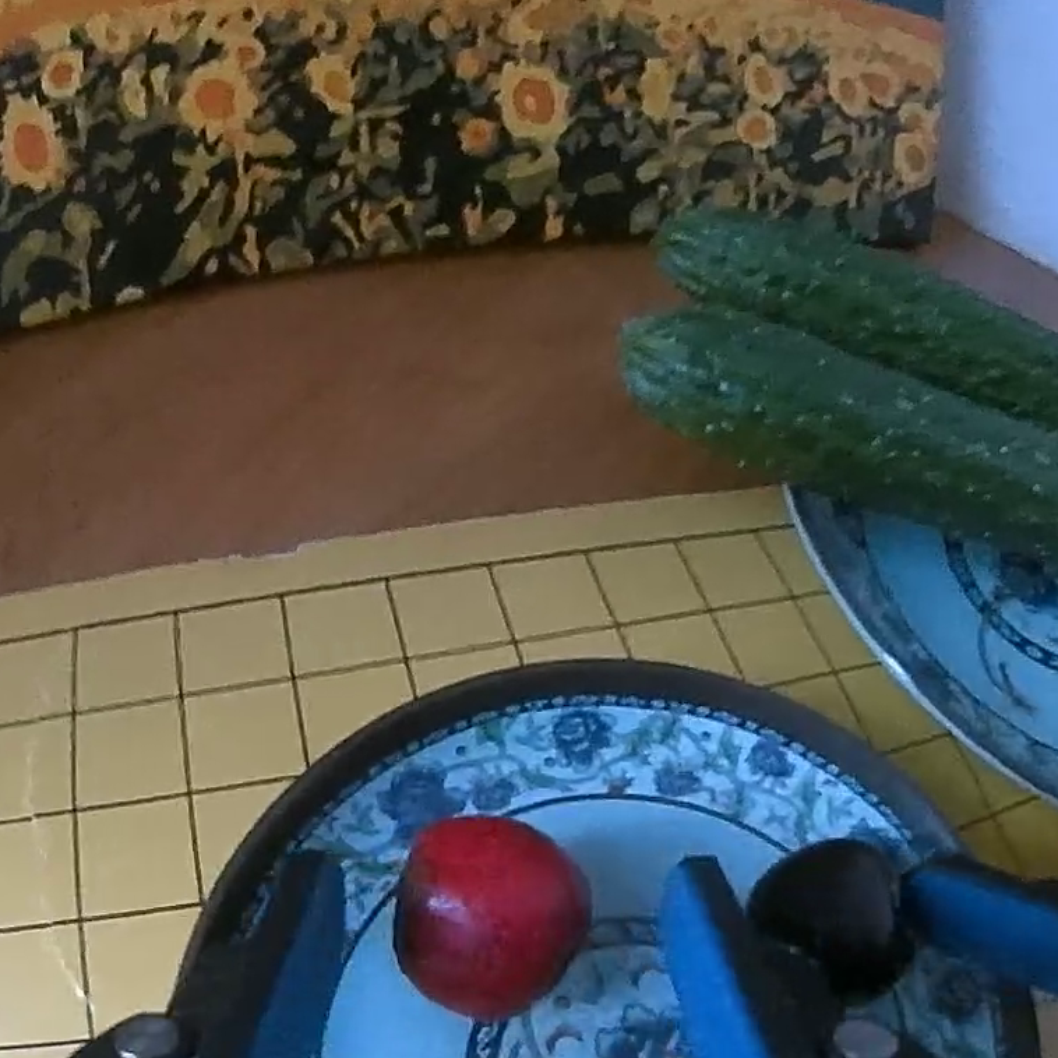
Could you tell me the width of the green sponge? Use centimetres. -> Not visible.
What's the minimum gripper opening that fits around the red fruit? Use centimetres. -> 2.8cm.
